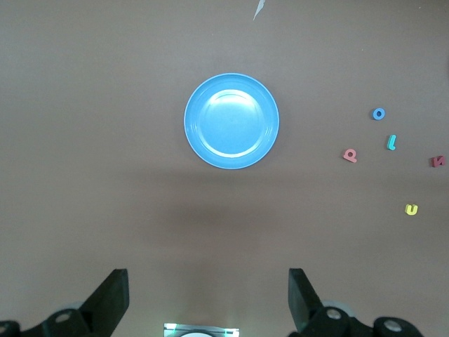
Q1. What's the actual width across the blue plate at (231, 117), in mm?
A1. 196

